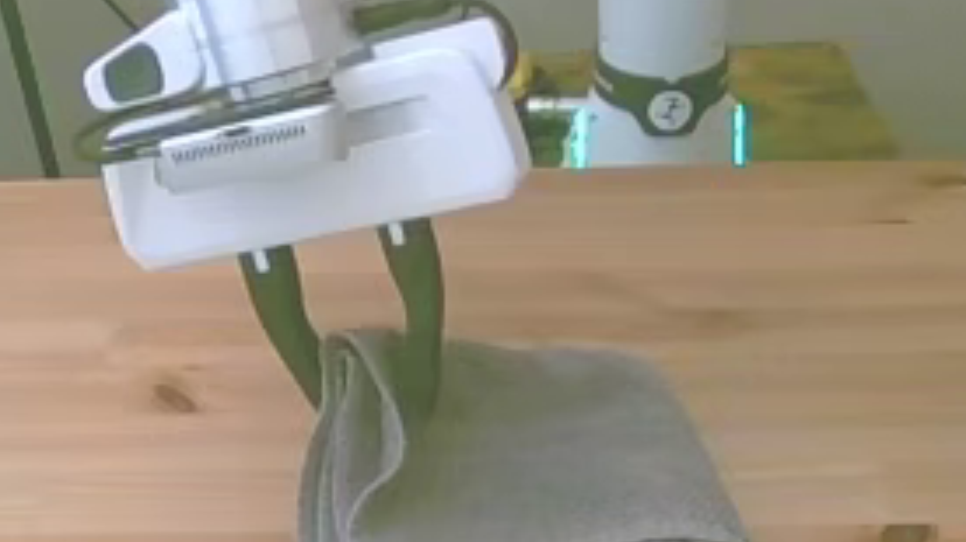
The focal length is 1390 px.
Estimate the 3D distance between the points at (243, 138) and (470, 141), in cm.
10.8
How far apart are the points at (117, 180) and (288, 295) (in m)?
0.10
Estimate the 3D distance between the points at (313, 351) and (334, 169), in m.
0.10
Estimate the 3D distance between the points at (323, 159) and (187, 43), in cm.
7.9
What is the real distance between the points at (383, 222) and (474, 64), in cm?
8.7
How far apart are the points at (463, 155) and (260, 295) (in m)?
0.13
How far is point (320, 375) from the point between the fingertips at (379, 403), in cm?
3.3
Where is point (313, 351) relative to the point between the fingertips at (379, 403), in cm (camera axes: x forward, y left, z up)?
0.3, 3.3, 2.6
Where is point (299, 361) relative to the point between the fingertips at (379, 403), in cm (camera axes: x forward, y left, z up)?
-0.9, 3.9, 2.1
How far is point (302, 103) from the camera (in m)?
0.61
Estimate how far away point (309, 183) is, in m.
0.64
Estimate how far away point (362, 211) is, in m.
0.63
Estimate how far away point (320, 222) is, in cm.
64.1
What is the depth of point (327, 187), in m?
0.63
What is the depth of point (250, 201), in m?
0.65
